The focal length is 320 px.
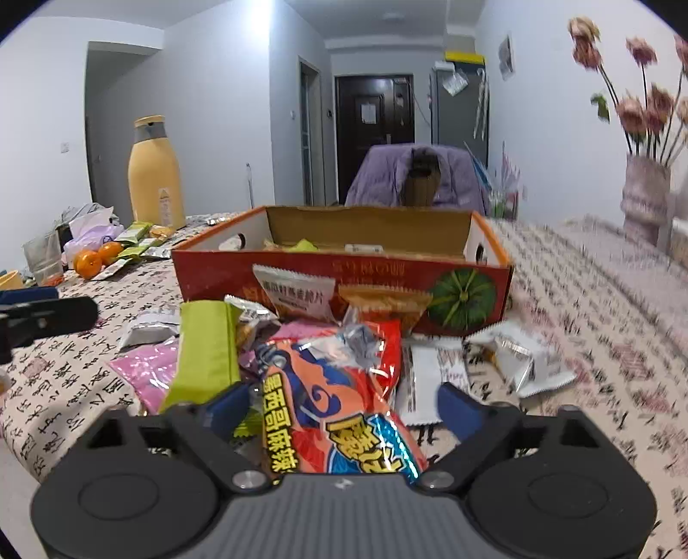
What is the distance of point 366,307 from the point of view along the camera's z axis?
22.1cm

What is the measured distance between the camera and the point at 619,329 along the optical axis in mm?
260

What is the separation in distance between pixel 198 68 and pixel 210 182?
4.169ft

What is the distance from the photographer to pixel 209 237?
0.36 meters

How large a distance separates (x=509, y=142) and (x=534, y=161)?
1.924 ft

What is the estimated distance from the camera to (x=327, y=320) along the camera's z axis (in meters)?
0.25

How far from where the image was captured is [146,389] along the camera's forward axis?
6.34 inches

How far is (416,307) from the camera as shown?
21.6 cm

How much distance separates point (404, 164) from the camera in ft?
3.91

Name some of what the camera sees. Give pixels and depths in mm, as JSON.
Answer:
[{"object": "red cardboard box", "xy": [344, 275], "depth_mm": 262}, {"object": "green packet", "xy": [206, 352], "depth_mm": 178}, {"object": "orange-blue bag", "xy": [339, 404], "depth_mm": 135}]

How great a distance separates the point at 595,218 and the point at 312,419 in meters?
0.92

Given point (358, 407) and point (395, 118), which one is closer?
point (358, 407)

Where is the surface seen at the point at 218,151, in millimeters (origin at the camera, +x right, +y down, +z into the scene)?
(-1228, -1549, 2666)

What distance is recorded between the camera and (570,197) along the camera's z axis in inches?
41.85

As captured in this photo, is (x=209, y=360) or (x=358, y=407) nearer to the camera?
(x=358, y=407)

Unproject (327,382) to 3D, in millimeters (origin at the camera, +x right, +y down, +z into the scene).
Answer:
(-8, 35, 151)

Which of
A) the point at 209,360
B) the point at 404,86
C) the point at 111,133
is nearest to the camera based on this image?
the point at 209,360

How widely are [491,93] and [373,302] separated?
3105 millimetres
